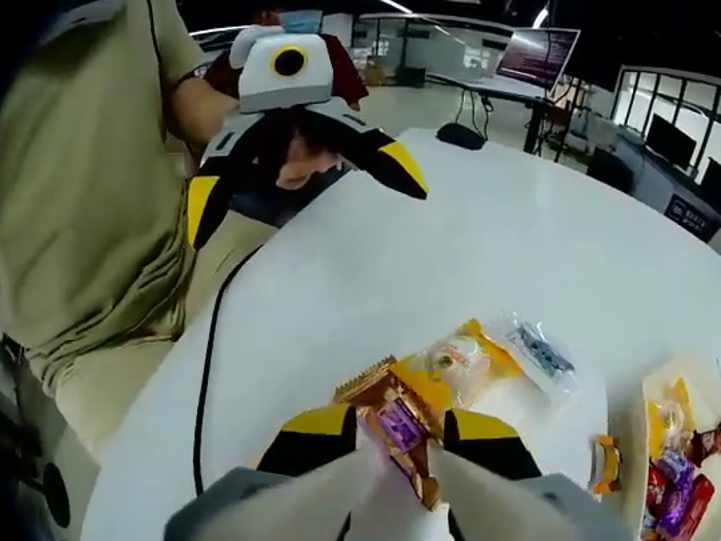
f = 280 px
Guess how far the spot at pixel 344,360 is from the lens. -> 6.9 inches
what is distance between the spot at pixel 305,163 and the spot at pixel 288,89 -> 2.9 inches
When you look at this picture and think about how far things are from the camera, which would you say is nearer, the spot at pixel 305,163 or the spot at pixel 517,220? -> the spot at pixel 305,163
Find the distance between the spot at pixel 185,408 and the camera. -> 5.7 inches
